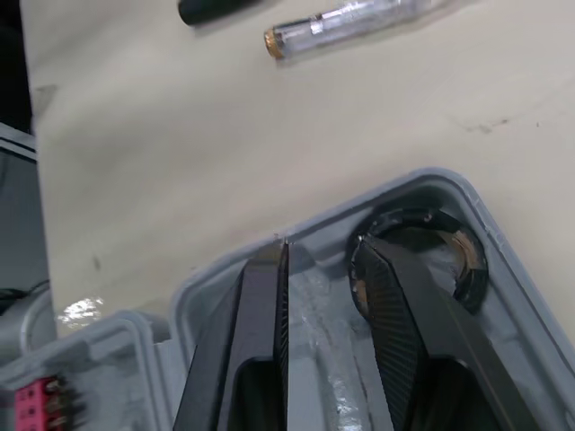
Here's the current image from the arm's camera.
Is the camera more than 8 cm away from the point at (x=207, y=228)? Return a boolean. True
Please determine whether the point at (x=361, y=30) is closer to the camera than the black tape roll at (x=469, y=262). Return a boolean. False
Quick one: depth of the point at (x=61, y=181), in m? 0.219 m.
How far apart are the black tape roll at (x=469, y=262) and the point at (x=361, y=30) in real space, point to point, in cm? 11.8 cm.
